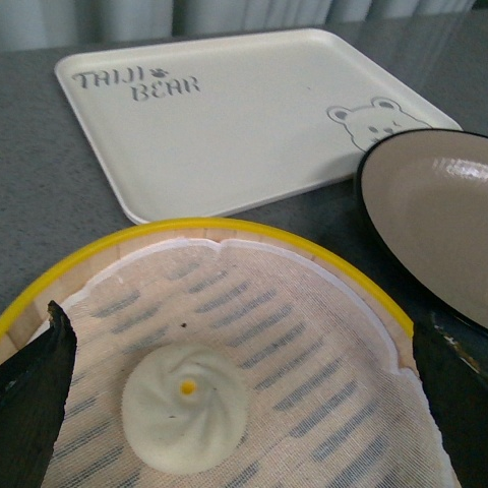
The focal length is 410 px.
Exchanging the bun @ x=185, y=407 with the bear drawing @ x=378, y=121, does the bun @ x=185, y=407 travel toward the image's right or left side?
right
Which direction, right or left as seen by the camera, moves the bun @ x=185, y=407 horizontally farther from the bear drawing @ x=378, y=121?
left
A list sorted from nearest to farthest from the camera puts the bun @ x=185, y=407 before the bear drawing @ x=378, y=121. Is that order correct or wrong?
correct
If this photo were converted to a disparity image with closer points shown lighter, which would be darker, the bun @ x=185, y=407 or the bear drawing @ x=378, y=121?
the bear drawing
